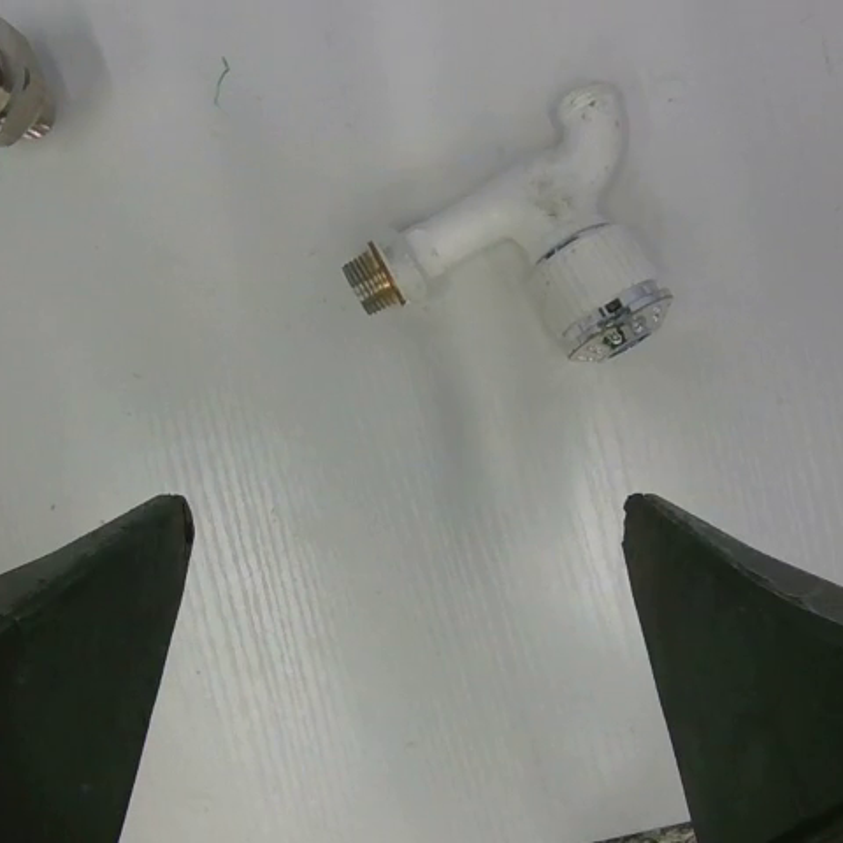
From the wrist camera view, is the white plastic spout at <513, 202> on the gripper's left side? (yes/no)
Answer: No.
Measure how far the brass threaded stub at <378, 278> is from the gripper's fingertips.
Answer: About 12.0 centimetres.
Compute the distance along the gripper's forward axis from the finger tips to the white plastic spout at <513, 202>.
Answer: About 13.0 centimetres.
